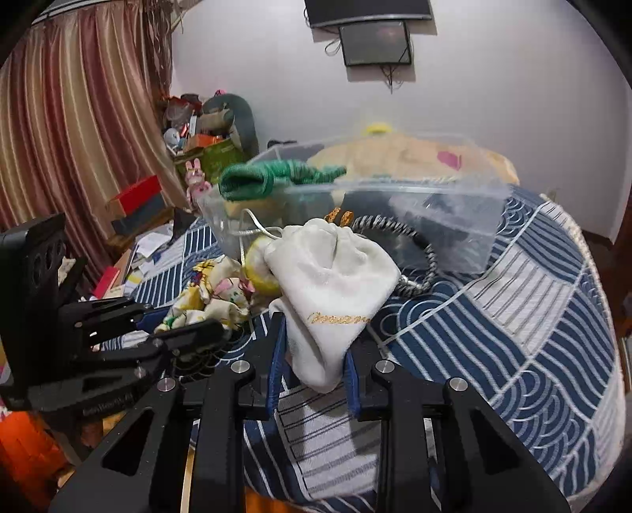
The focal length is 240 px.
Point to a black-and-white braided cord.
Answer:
[415, 245]

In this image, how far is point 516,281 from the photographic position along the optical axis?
136mm

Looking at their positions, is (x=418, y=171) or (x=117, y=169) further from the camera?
(x=117, y=169)

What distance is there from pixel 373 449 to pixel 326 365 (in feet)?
0.176

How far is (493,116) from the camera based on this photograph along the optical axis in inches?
36.68

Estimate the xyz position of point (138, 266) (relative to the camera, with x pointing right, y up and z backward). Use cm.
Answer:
(-61.0, -1.7, -71.8)

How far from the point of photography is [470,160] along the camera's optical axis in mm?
198

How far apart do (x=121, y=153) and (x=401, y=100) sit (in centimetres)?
192.7

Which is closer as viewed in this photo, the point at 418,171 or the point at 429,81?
the point at 418,171

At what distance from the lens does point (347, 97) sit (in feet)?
4.164

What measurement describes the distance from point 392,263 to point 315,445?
0.103 meters

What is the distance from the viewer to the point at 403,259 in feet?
0.578

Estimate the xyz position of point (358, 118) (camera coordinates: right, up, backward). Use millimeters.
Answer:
(315, 908, -1338)

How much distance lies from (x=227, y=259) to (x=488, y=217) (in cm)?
18.6

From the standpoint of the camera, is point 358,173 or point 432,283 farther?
point 358,173

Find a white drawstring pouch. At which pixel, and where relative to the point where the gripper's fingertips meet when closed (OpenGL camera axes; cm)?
(336, 284), offset (1.1, 2.6, 2.0)

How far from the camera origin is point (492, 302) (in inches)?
5.28

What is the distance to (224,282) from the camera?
168 millimetres

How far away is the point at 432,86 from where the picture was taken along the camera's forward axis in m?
1.007
